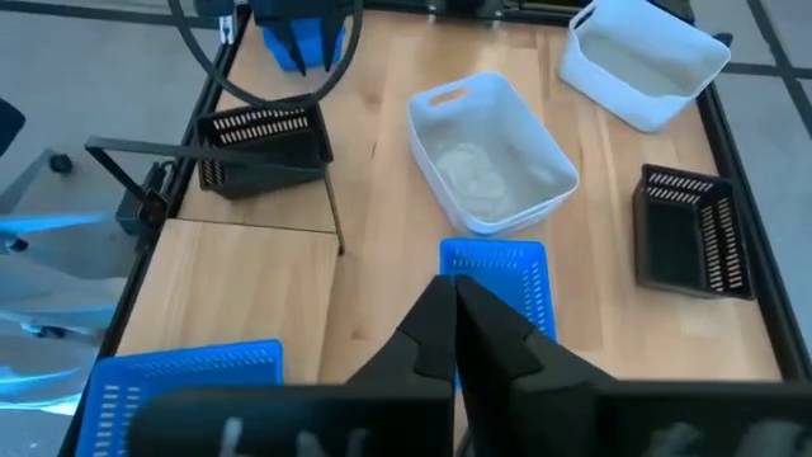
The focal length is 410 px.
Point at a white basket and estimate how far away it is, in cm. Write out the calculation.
Pixel: (500, 173)
Edges: (430, 186), (538, 122)
Size in pixels = √((538 - 430)² + (186 - 122)²) = 126 px
True size ≈ 15.6 cm
Distance from the camera = focal length · true size / size in pixels = 410 · 15.6 / 126 = 50.8 cm
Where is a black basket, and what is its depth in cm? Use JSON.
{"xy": [689, 240], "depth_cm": 52.6}
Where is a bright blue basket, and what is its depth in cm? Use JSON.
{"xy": [505, 264], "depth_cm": 47.2}
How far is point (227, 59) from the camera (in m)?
0.601
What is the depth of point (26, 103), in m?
1.666
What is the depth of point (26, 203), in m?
1.474
